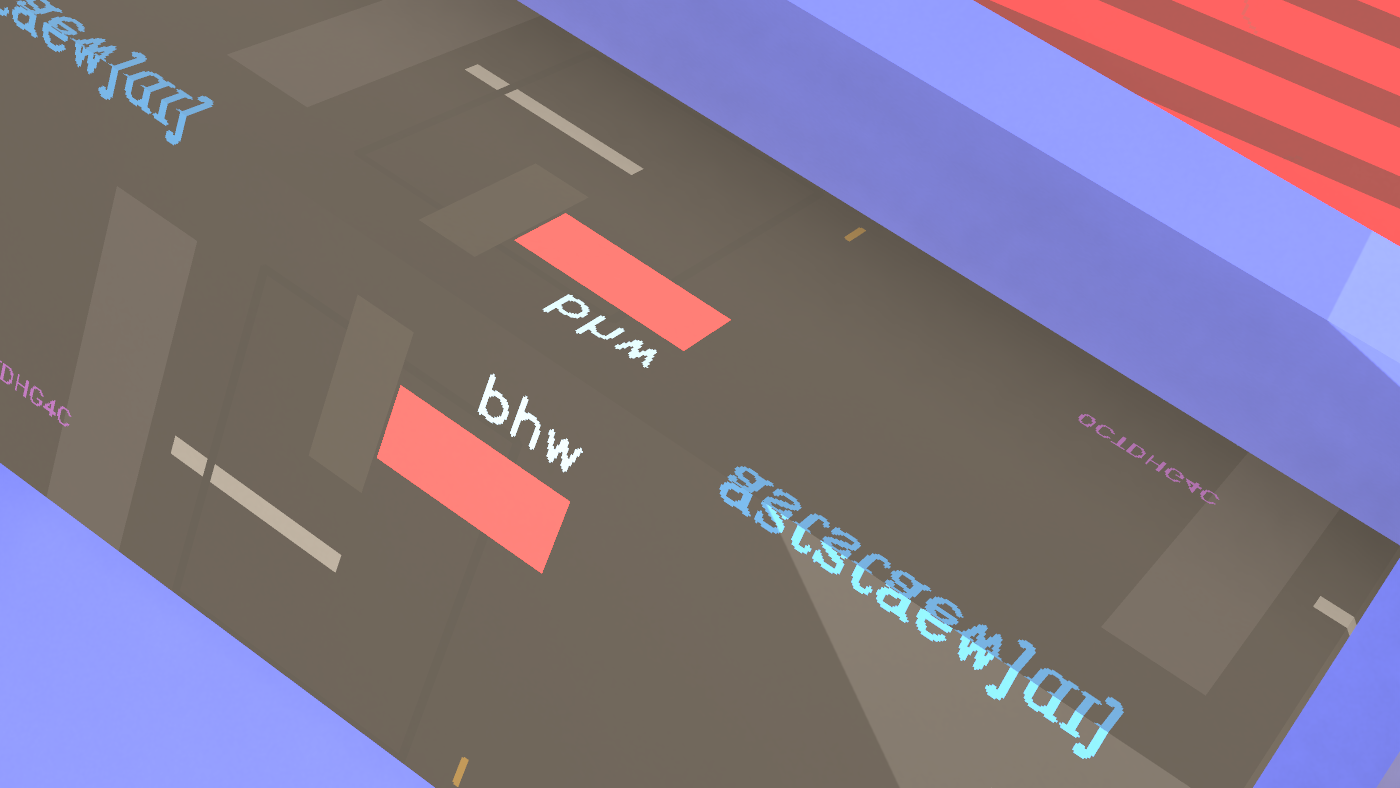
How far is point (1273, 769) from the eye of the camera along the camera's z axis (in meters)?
0.348

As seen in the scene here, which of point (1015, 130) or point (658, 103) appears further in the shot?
point (658, 103)

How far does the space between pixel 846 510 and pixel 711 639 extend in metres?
0.024

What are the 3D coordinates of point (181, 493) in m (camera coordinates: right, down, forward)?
(-0.071, 0.014, 0.316)

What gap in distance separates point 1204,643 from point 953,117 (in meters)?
0.084

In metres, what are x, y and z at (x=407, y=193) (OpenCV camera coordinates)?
(-0.037, -0.026, 0.294)

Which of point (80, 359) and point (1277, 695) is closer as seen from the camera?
point (1277, 695)

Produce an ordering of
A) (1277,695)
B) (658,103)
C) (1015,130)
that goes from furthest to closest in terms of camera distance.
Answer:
(658,103) → (1015,130) → (1277,695)

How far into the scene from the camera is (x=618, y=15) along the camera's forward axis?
370mm

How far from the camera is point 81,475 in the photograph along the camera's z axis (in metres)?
0.326

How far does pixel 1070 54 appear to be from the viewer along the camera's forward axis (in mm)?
391

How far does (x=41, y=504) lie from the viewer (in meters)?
0.386

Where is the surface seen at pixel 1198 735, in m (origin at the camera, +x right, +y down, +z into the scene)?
(0.056, 0.038, 0.258)

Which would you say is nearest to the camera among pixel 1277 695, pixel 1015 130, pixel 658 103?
pixel 1277 695

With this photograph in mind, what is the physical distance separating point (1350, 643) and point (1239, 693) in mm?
93

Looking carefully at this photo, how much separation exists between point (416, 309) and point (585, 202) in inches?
1.36

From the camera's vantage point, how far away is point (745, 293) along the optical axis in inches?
11.88

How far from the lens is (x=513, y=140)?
1.028 ft

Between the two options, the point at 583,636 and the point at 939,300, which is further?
the point at 939,300

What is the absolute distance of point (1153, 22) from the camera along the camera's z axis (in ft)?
1.283

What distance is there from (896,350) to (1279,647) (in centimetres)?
6.3

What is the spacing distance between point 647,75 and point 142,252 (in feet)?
0.368

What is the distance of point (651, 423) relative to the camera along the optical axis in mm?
271
